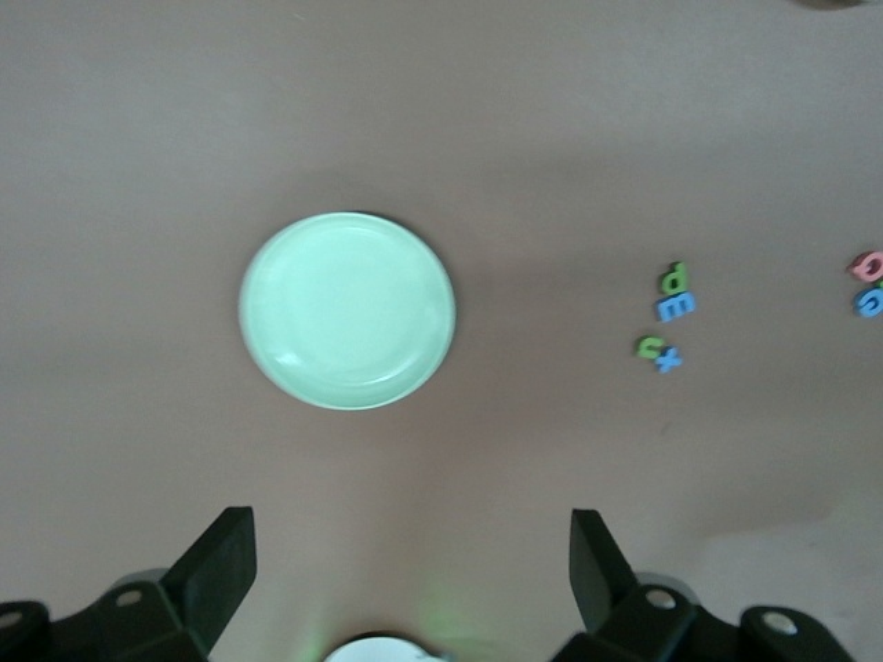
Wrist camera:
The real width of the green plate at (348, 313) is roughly twenty centimetres.
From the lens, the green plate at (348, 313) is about fifty-four centimetres away.
